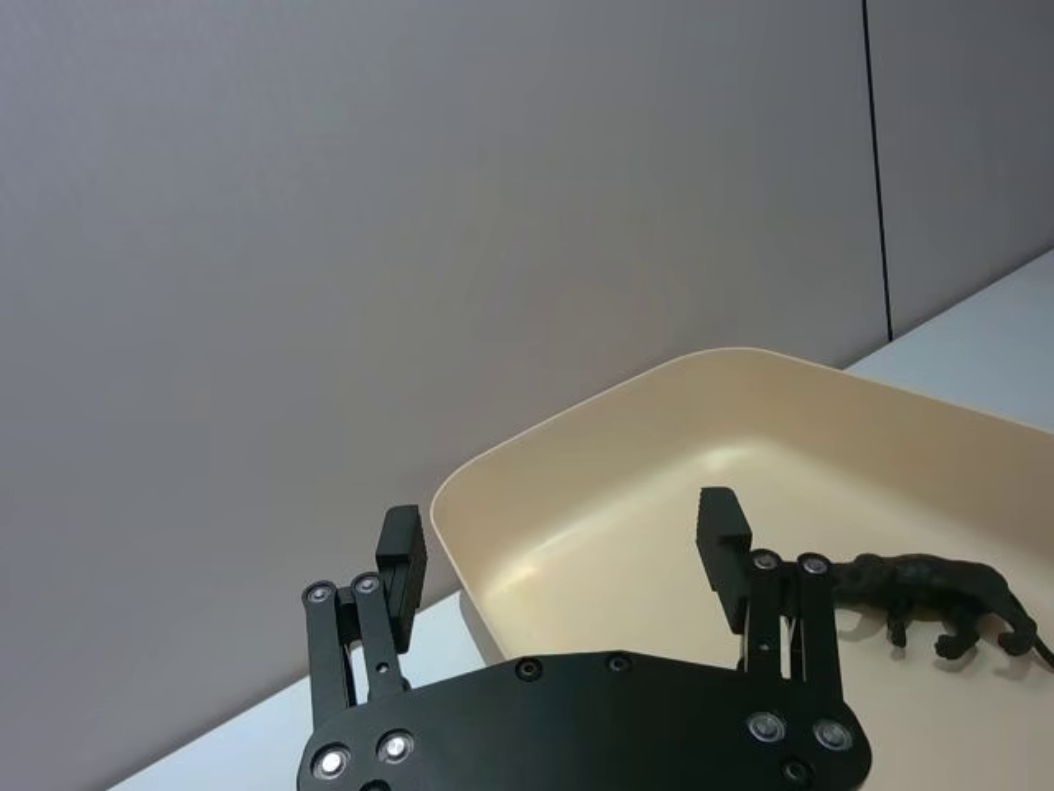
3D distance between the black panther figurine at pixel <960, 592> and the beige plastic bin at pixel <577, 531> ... 8.3in
